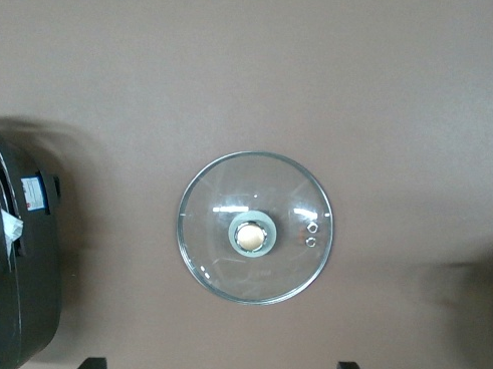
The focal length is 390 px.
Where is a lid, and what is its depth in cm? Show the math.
Position in the image: (256, 217)
Endpoints: (178, 228), (331, 228)
Span in the image = 331 - 178 = 153 px
Actual span ≈ 23.8 cm
Distance = focal length · actual span / span in the image = 390 · 23.8 / 153 = 60.7 cm
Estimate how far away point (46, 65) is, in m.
0.589
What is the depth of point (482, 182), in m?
0.557
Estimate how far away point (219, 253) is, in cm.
61.6
